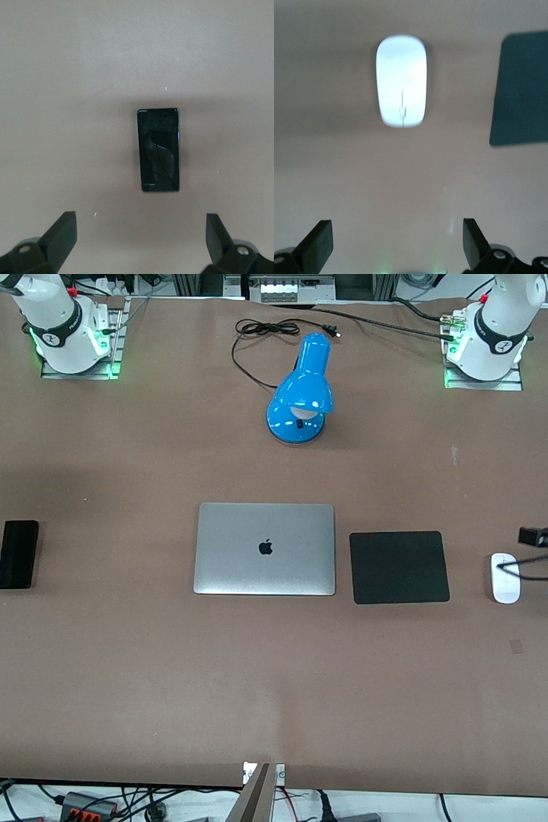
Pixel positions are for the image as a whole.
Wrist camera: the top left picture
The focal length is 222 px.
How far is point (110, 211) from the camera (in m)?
0.44
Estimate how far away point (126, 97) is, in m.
0.38
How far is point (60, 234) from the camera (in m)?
0.13
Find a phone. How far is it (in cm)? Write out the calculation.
Position in the image: (158, 150)
Opposite edges: (157, 108), (160, 192)
Span in pixels = √((160 − 157)² + (192 − 108)²) = 84 px
True span ≈ 15.6 cm
Distance = focal length × true span / span in pixels = 222 × 15.6 / 84 = 41.2 cm
